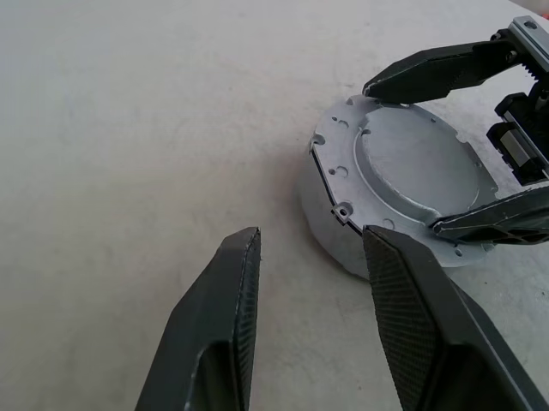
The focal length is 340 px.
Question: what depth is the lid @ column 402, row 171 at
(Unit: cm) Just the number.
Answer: 15.0

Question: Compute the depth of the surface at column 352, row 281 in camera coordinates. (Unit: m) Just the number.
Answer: 0.163

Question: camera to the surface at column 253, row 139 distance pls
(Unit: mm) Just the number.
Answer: 213

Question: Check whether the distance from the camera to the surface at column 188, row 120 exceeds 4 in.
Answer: yes

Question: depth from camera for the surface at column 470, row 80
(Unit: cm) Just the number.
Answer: 17.8

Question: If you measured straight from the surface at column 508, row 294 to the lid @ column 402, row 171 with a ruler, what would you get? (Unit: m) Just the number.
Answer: 0.104

